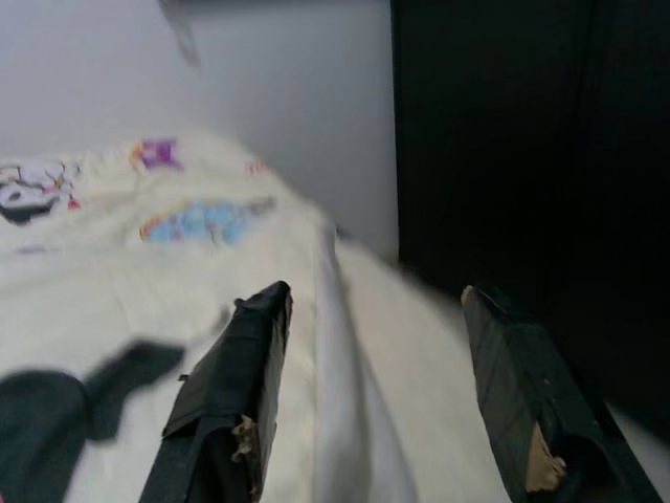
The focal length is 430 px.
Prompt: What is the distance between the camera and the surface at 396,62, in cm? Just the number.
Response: 100.2

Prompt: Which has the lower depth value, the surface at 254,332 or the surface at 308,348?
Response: surface at 254,332

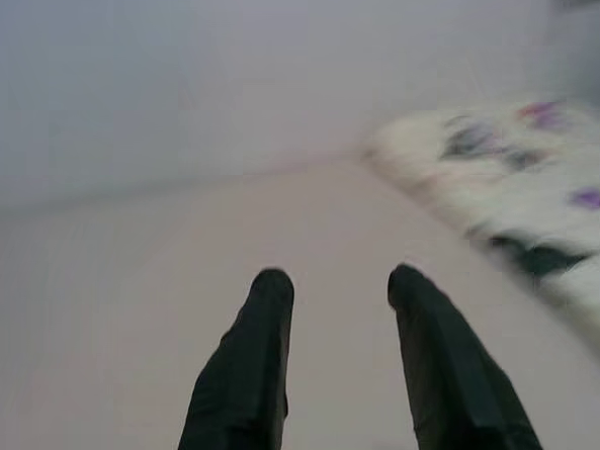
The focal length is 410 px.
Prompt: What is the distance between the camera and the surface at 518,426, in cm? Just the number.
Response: 6.2

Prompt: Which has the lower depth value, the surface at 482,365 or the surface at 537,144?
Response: surface at 482,365

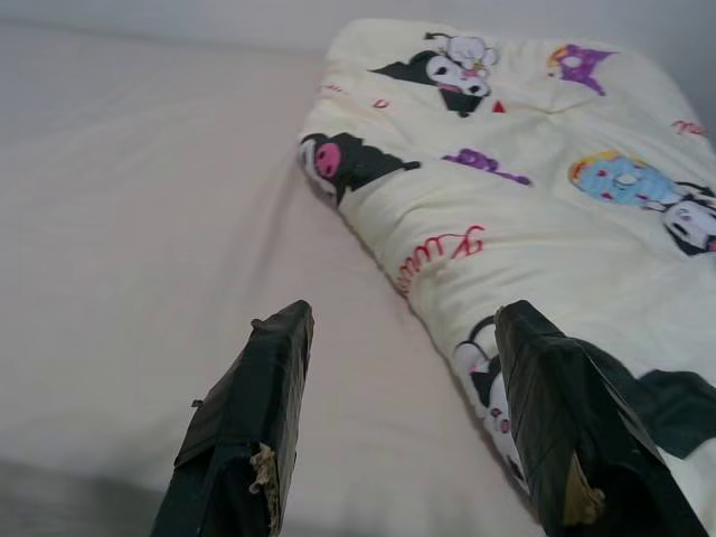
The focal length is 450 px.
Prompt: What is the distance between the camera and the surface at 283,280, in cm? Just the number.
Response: 50.8

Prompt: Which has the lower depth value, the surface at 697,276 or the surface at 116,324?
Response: surface at 697,276

